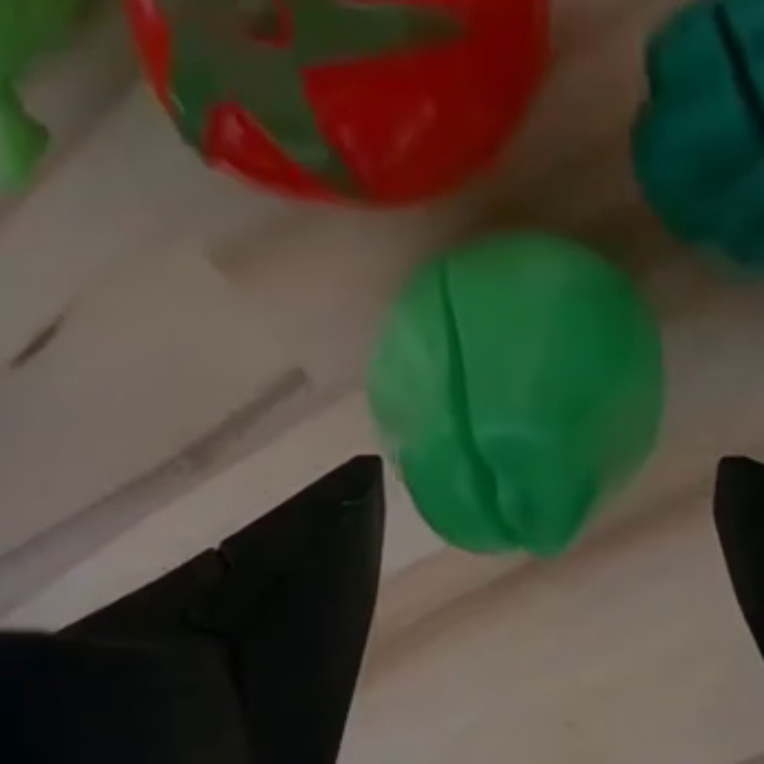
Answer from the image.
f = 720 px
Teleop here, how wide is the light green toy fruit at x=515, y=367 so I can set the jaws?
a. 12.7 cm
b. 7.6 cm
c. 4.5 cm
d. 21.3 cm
c
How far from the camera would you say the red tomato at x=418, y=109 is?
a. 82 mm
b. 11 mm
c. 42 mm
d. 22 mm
a
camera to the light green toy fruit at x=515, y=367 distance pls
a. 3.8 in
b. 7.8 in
a
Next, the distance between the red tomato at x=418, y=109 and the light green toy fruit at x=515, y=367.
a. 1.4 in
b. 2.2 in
a
